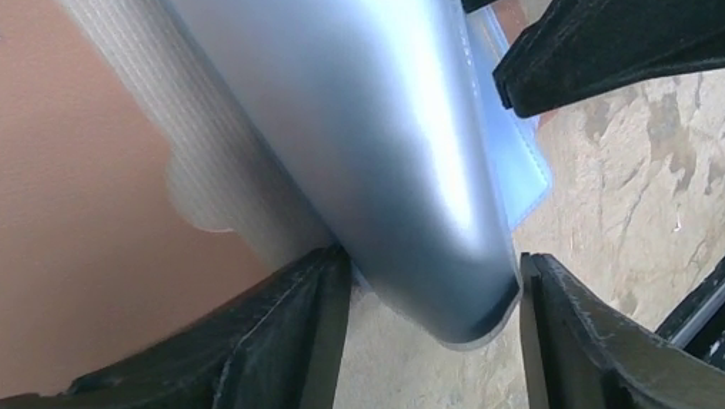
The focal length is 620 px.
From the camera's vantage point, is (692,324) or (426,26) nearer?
(426,26)

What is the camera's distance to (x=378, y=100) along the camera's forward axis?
0.109 meters

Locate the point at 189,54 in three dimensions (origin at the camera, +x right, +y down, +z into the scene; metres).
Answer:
(-0.035, -0.031, 0.133)

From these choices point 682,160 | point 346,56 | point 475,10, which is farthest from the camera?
point 682,160

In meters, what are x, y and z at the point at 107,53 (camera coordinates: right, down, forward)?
(-0.048, -0.029, 0.125)

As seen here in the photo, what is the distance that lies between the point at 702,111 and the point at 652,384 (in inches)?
8.81

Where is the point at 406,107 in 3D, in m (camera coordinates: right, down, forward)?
(0.008, -0.018, 0.111)

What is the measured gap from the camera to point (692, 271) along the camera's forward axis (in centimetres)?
26.8

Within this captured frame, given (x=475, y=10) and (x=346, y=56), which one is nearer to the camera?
(x=346, y=56)

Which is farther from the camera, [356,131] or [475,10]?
[475,10]

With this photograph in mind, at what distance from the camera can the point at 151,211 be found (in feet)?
0.443

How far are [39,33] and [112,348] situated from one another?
0.205ft

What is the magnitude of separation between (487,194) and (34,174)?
8.6cm

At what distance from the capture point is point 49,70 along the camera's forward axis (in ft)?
0.396

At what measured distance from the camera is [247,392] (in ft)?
0.278

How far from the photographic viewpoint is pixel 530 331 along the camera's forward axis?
4.92 inches

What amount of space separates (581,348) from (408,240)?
0.049 metres

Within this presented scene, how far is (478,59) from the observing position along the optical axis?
0.162 m

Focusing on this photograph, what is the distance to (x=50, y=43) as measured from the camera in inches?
4.72

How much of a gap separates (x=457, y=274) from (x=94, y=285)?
0.236ft

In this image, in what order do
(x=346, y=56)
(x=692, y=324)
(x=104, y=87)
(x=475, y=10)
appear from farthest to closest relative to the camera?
1. (x=692, y=324)
2. (x=475, y=10)
3. (x=104, y=87)
4. (x=346, y=56)

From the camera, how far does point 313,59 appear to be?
0.105 metres
